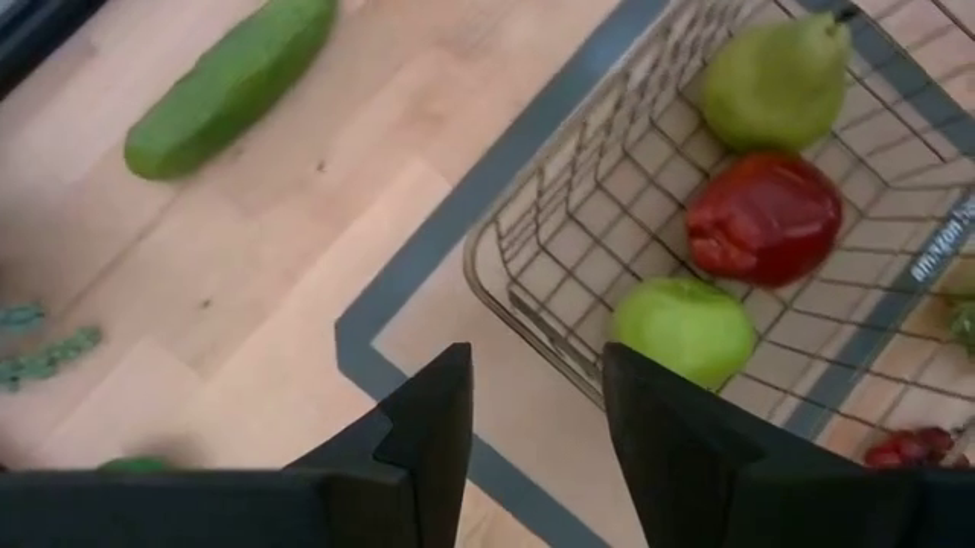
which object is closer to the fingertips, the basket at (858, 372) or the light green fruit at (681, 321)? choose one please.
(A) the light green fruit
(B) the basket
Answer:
(A)
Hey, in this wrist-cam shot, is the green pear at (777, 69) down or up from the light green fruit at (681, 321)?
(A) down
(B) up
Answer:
(B)
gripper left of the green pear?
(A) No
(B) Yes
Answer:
(B)
